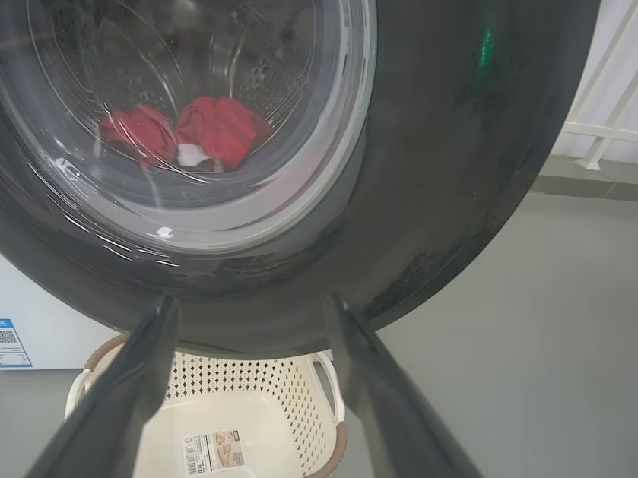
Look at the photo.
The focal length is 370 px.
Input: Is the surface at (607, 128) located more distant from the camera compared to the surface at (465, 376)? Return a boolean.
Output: True
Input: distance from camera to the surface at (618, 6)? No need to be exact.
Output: About 141 cm.
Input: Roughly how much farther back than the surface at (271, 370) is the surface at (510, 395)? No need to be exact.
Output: About 16 cm.
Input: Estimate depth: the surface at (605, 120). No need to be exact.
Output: About 162 cm.
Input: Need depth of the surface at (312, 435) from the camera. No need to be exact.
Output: About 47 cm.
